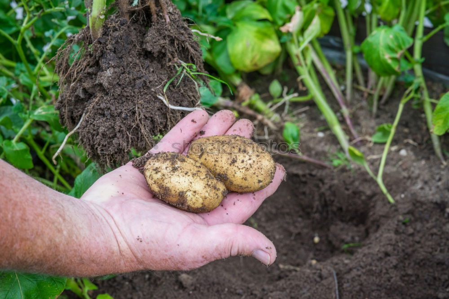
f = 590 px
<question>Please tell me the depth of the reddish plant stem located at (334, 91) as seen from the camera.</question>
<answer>It's roughly 81.5 cm from the lens.</answer>
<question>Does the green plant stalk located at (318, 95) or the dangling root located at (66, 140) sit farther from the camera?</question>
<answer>The green plant stalk sits farther back.</answer>
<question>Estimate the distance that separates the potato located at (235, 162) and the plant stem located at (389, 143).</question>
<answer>The distance is about 27.4 cm.</answer>
